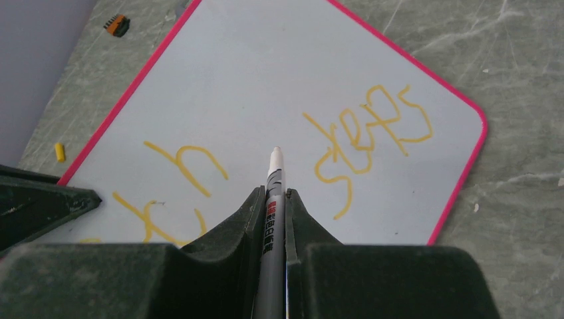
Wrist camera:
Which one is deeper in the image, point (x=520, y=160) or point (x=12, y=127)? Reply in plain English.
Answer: That would be point (x=12, y=127).
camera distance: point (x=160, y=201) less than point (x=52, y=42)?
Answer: Yes
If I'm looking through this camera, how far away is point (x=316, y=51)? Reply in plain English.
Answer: Maybe 9.9 in.
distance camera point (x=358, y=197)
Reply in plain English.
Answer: 9.6 in or so.
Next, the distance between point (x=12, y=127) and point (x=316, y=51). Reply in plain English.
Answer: Close to 29.2 in.
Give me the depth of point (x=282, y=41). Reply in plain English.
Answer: Estimated at 9.7 in.
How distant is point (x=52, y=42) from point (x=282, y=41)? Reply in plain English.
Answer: approx 28.6 in
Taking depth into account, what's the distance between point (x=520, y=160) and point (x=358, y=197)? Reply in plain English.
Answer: That's roughly 6.8 in.
